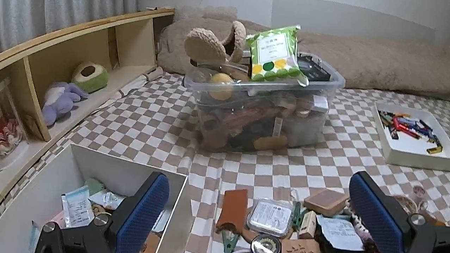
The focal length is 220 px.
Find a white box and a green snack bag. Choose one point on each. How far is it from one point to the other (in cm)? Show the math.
White box: at (401, 153), depth ≈ 48.0 cm
Green snack bag: at (273, 47), depth ≈ 48.1 cm
Difference across the image ≈ 43.4 cm
Depth difference = 48.1 - 48.0 = 0.1 cm
Distance = √(difference across the image² + depth difference²) = √(43.4² + 0.1²) = 43.4 cm
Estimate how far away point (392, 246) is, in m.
0.062
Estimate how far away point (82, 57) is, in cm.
72.8
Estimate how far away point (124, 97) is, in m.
0.719
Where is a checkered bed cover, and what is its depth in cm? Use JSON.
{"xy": [150, 126], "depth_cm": 59.8}
